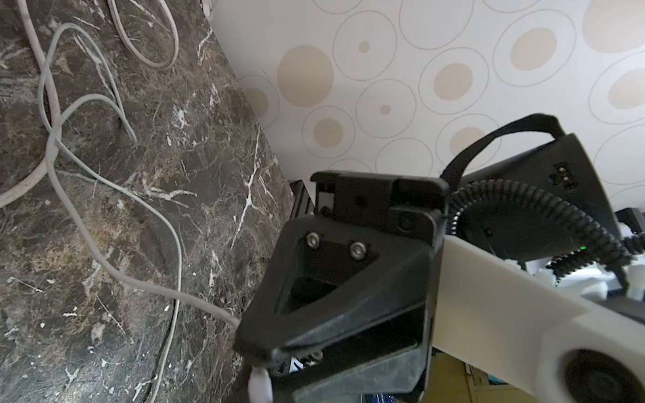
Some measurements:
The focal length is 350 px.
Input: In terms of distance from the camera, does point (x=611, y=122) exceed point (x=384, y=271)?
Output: Yes.
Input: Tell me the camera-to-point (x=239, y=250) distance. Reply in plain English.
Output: Its depth is about 471 millimeters.
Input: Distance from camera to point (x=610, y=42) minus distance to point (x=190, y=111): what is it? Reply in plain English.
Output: 157 millimeters behind.
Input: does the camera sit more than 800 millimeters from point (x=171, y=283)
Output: No.
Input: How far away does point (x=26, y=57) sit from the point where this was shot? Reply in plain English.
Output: About 248 millimeters from the camera.
